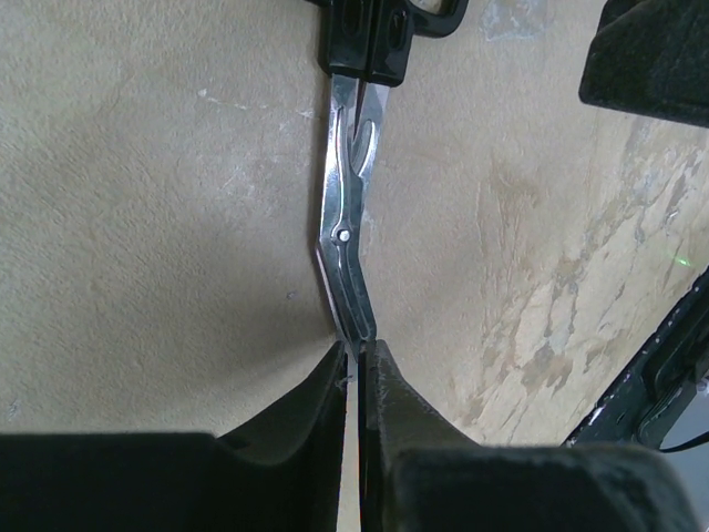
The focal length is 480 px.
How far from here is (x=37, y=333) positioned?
11.3 cm

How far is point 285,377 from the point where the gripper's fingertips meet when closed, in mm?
27

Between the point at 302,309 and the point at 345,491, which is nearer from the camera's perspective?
the point at 345,491

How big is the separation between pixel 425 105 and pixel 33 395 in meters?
0.130

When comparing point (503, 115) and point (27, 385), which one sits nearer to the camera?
point (27, 385)

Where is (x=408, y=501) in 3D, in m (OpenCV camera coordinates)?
(0.004, 0.016, 0.032)

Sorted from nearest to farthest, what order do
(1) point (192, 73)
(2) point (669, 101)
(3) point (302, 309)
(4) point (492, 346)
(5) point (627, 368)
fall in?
1. (2) point (669, 101)
2. (1) point (192, 73)
3. (3) point (302, 309)
4. (4) point (492, 346)
5. (5) point (627, 368)

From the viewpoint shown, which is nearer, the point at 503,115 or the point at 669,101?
the point at 669,101

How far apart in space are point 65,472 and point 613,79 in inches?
3.75

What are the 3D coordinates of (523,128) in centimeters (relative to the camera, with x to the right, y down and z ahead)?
(6.2, -5.1, 17.1)

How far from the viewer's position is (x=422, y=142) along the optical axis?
0.493 ft

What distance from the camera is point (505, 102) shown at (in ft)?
0.533

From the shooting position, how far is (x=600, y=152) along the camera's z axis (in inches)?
7.95

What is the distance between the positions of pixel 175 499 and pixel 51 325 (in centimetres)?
9.9

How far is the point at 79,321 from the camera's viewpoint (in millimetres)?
117

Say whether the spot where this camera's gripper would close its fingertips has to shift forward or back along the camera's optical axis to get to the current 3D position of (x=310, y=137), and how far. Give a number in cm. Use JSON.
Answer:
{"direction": "back", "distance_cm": 1.8}

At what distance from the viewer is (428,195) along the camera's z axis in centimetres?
15.9

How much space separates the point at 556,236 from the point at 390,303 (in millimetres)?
91

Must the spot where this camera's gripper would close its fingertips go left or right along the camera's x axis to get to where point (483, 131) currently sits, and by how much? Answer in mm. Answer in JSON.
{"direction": "right", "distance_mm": 42}

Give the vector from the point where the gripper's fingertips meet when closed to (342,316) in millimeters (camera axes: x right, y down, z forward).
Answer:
(-6, -10, 5)

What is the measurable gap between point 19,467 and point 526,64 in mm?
173

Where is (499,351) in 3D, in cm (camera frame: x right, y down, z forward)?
(6.7, 4.0, 21.5)

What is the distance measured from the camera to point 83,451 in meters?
0.035

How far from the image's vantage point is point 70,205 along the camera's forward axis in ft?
0.352

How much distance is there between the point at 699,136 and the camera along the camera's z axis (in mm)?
244

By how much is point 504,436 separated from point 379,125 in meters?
0.185

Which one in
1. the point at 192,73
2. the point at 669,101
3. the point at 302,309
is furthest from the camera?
the point at 302,309
